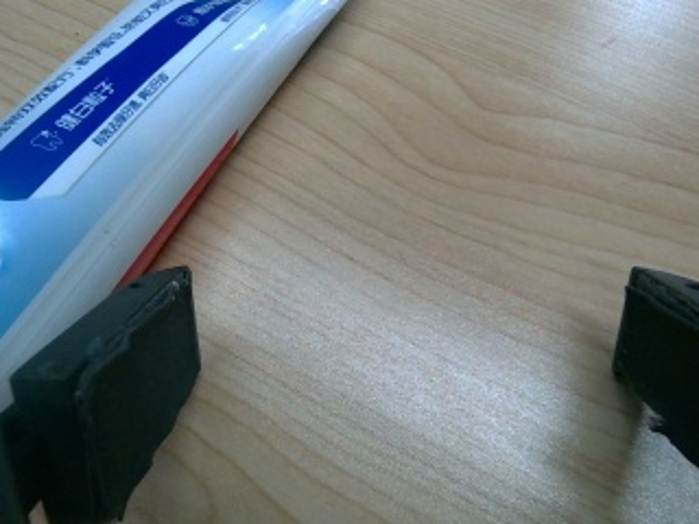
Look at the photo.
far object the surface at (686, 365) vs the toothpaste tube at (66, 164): The toothpaste tube at (66, 164)
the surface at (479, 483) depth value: 90 mm
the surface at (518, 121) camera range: 131 mm
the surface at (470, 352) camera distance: 102 mm
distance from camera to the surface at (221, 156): 118 mm
